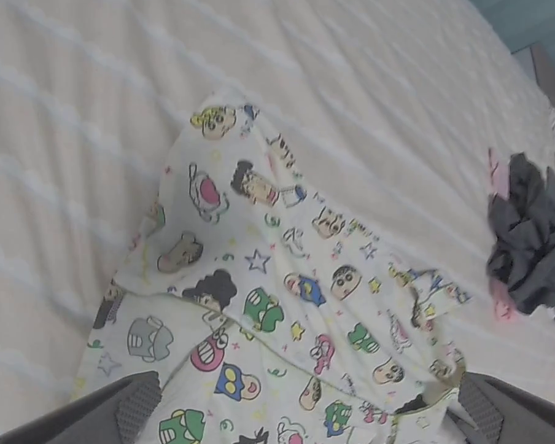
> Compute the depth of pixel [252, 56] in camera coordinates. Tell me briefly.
38.5 centimeters.
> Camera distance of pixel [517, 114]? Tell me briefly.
Depth: 78.6 centimeters.
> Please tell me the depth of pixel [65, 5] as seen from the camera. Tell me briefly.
About 28.3 centimeters.
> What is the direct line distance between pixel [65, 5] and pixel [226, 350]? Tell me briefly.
That's roughly 42.2 centimeters.
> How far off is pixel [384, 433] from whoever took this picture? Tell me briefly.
Looks like 39.1 centimeters.
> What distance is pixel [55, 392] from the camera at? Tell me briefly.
The depth is 23.6 centimeters.
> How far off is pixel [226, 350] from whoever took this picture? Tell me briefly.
I'd say 31.1 centimeters.
